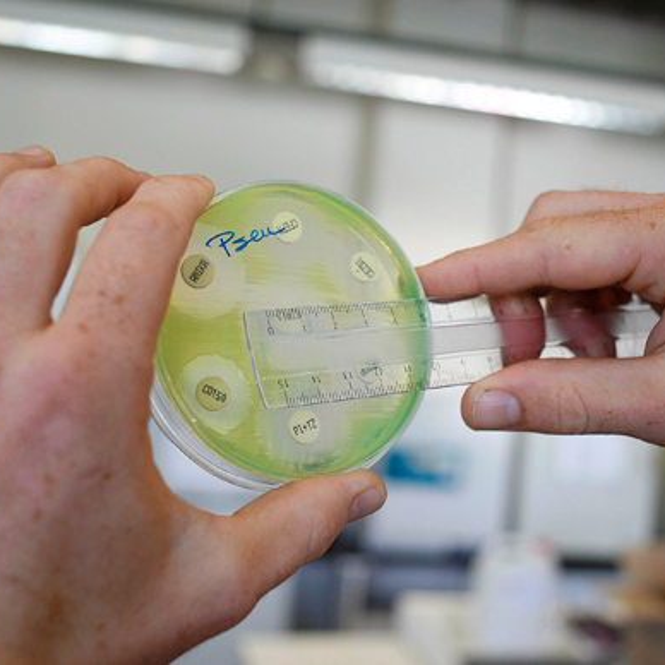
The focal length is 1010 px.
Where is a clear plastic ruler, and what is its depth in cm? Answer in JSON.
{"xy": [422, 345], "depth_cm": 31.9}
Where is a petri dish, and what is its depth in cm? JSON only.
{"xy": [216, 350], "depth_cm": 29.0}
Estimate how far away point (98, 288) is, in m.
0.231
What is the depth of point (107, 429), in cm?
22.9
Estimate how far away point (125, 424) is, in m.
0.232
